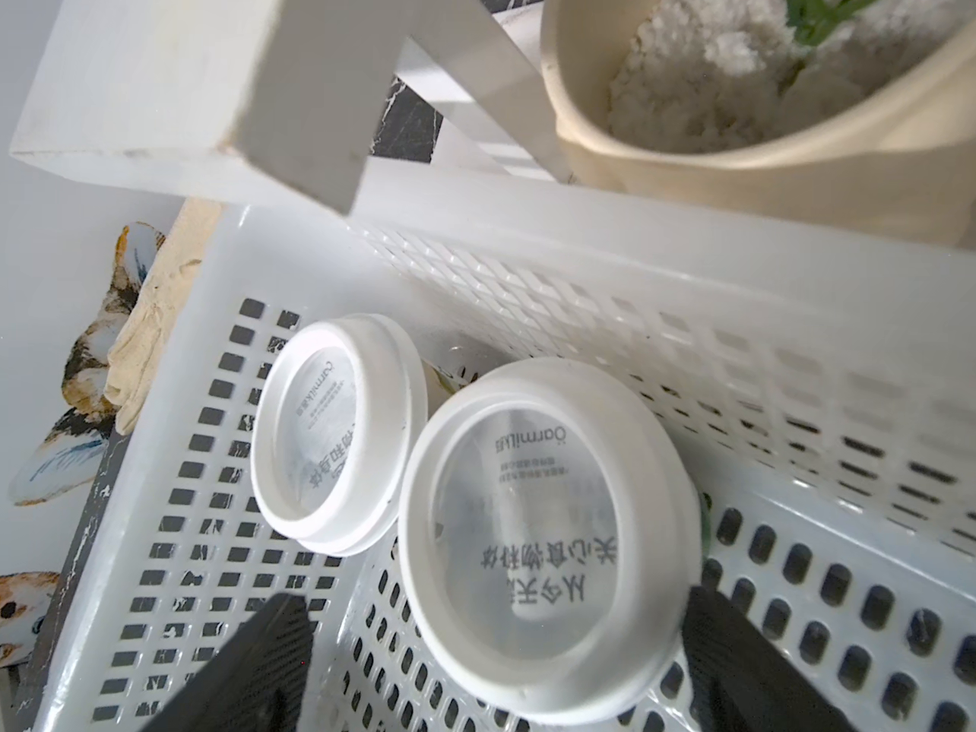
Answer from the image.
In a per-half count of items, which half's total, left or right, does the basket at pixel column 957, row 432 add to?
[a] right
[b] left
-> [a]
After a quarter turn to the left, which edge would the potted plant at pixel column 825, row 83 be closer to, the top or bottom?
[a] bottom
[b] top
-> [b]
